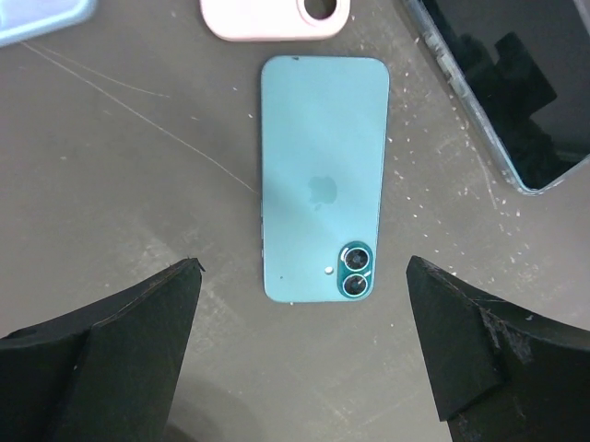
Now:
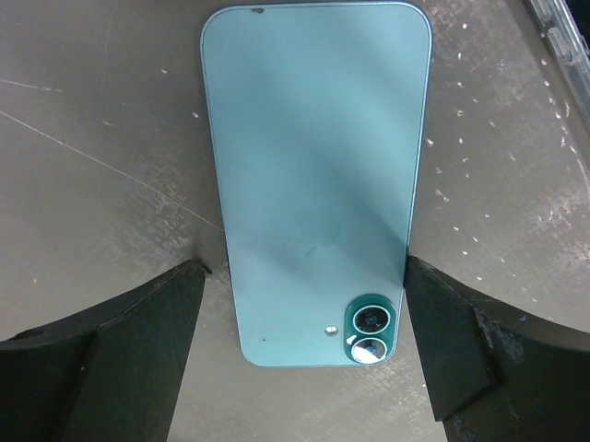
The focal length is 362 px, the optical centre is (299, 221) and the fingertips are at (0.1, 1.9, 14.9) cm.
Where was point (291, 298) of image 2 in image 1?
[302, 244]
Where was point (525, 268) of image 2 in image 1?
[454, 228]
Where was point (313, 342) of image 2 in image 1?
[316, 280]
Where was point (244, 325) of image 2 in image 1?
[268, 266]
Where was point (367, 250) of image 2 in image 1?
[353, 208]
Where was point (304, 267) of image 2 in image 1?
[312, 218]
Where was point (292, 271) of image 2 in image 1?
[304, 222]
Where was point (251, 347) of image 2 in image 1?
[271, 285]
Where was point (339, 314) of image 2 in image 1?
[335, 256]
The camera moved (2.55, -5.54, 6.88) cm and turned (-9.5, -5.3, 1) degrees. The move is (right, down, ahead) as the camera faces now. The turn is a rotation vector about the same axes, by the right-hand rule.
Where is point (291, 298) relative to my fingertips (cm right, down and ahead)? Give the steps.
Match in image 1: (302, 244)
Lens distortion: small
Corrected for the turn = (302, 244) rotated by (9.5, 5.3, -1) degrees = (336, 183)
Disparity in y = 183 - 298 = -115 px
Pixels from centre = 183 - 221 = -38 px
Depth = (focal length * move down - pixels from centre * move ahead) / disparity = (362 * (-5.54) - (-38) * 6.88) / (-115) = (-2005.48 - (-261.44)) / (-115) = -1744.04 / (-115) = 15.2 cm
Right of the camera = (x - centre x) * depth / focal length = (291 - 299) * 15.2 / 362 = -0.3 cm
Down from the camera = (y - centre y) * depth / focal length = (298 - 221) * 15.2 / 362 = 3.2 cm
From the fingertips = (right, down, depth) - fingertips = (-0.3, 3.2, 15.2) - (0.1, 1.9, 14.9) = (-0.4, 1.3, 0.3) cm
Would the fingertips close on that exact spot? maybe
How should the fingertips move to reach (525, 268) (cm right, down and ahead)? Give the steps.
Match in image 1: (454, 228)
Lens distortion: small
Corrected for the turn = (454, 228) rotated by (9.5, 5.3, -1) degrees = (497, 163)
Disparity in y = 163 - 268 = -105 px
Pixels from centre = 163 - 221 = -58 px
Depth = (focal length * move down - pixels from centre * move ahead) / disparity = (362 * (-5.54) - (-58) * 6.88) / (-105) = (-2005.48 - (-399.04)) / (-105) = -1606.44 / (-105) = 15.3 cm
Right of the camera = (x - centre x) * depth / focal length = (525 - 299) * 15.3 / 362 = 9.6 cm
Down from the camera = (y - centre y) * depth / focal length = (268 - 221) * 15.3 / 362 = 2.0 cm
From the fingertips = (right, down, depth) - fingertips = (9.6, 2.0, 15.3) - (0.1, 1.9, 14.9) = (9.5, 0.1, 0.4) cm
Would the fingertips close on that exact spot? no
